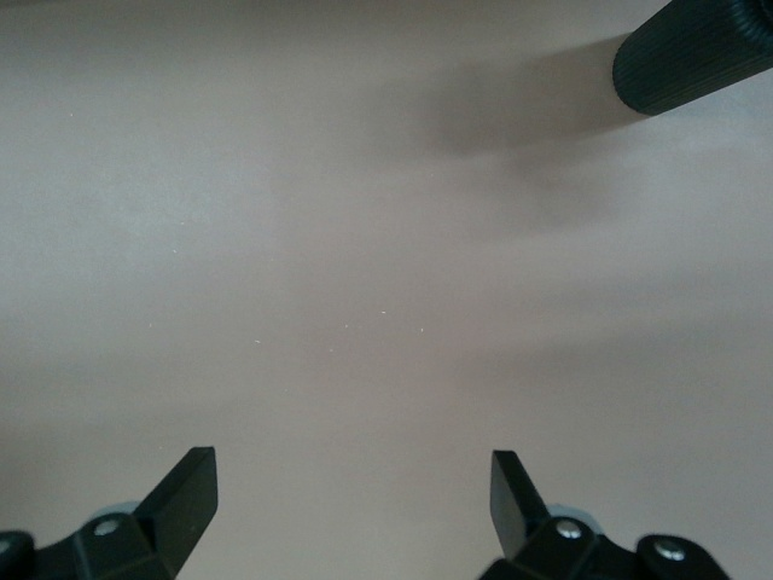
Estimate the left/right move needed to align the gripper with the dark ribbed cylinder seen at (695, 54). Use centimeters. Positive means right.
26.9
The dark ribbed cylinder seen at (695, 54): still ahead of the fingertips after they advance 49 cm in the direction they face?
no
